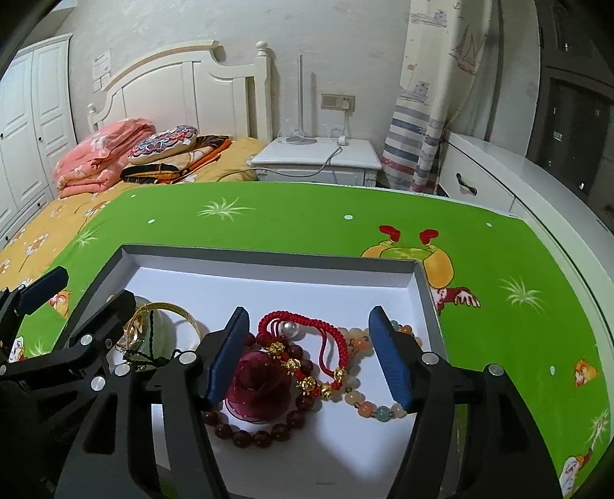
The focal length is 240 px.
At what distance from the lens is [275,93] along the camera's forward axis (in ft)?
3.379

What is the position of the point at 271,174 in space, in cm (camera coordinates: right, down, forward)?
(-15.5, -32.2, 92.2)

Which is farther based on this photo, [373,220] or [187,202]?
[187,202]

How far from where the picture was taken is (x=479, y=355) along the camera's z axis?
0.140m

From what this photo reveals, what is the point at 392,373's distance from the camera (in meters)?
0.077

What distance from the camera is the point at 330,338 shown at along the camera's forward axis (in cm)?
15.9

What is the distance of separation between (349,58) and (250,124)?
64.3cm

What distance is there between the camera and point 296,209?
292 mm

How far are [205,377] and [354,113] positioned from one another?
1287 mm

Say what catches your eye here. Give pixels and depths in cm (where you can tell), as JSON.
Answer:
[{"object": "red braided cord bracelet", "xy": [307, 326]}, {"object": "shallow grey box", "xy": [269, 258], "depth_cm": 18.7}, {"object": "bright green cartoon cloth", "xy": [307, 215], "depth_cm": 28.2}, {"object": "white nightstand", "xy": [319, 157], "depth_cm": 89.8}, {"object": "striped curtain", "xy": [426, 115]}, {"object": "crimson rose-shaped ornament", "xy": [257, 388], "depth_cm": 11.4}]

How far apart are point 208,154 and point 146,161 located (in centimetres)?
29.9

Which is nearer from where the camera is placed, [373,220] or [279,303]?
[279,303]

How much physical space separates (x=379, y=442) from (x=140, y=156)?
1175 mm

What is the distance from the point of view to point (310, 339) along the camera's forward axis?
0.524 ft

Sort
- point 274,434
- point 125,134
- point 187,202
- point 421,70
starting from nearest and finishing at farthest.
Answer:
point 274,434
point 187,202
point 421,70
point 125,134

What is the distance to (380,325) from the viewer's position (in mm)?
96

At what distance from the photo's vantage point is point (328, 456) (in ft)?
0.323

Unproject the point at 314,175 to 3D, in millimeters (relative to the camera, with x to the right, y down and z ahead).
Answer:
(23, -310, 903)
